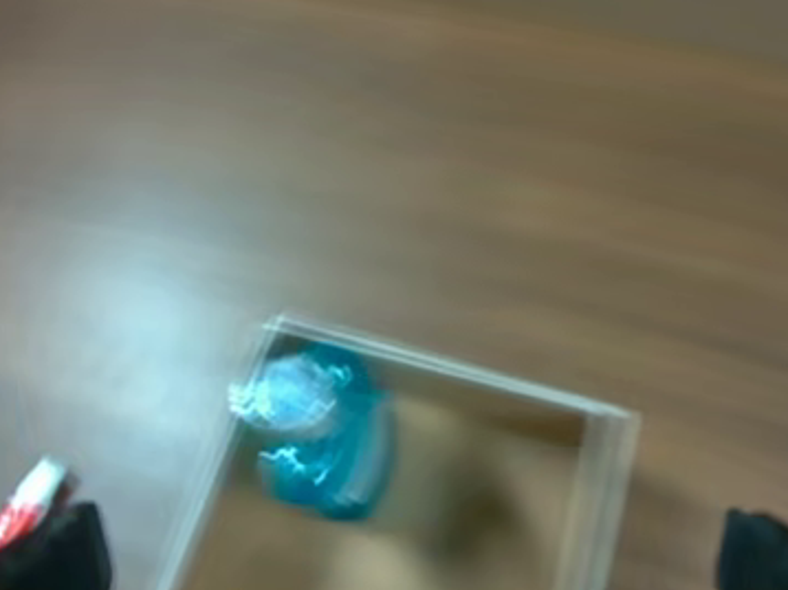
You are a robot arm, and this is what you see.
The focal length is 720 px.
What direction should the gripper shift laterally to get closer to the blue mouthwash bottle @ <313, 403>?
left
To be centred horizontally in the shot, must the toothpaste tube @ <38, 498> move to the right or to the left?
right
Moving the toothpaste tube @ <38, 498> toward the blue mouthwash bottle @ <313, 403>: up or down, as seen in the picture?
up
